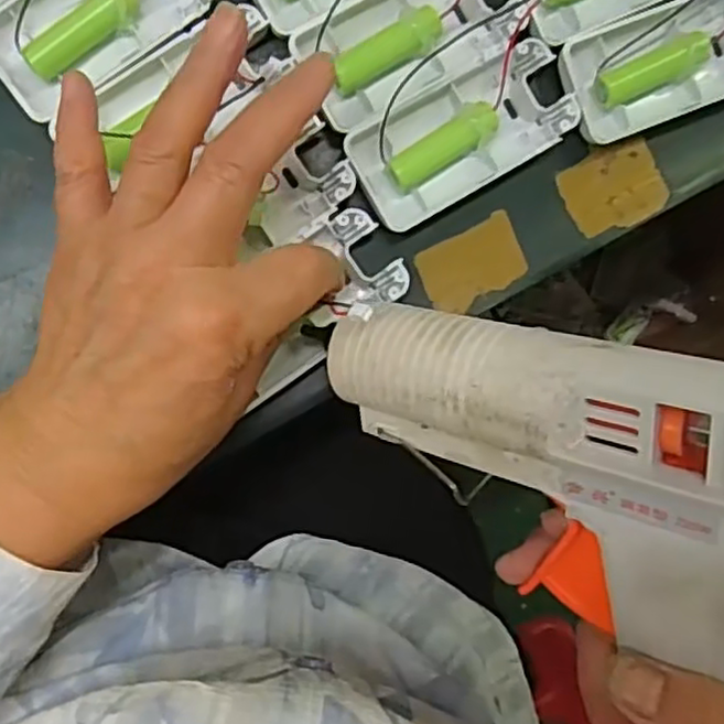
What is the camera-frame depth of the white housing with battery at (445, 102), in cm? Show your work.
Edge pixels: (356, 173), (553, 58)
Real span parallel to the image plane ~ 9.5 cm
Span in the image = sqrt((553 - 356)**2 + (173 - 58)**2) = 228 px
Focal length ~ 760 px
Depth = focal length * real span / span in the image = 760 * 9.5 / 228 = 31.7 cm
